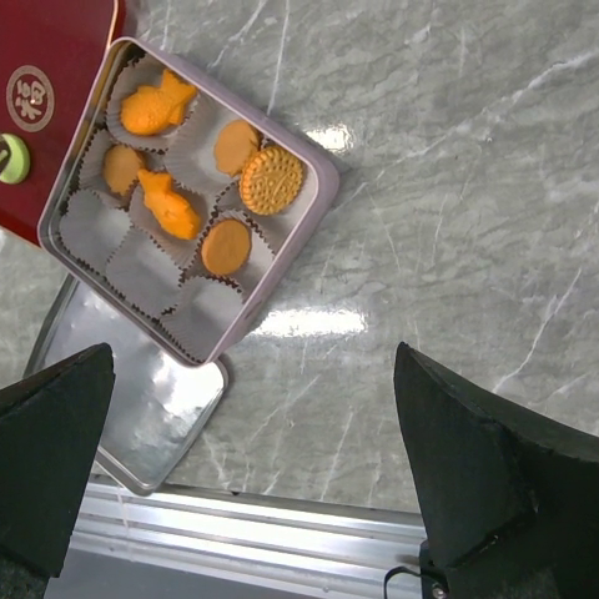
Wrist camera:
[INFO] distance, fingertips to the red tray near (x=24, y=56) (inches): 16.5
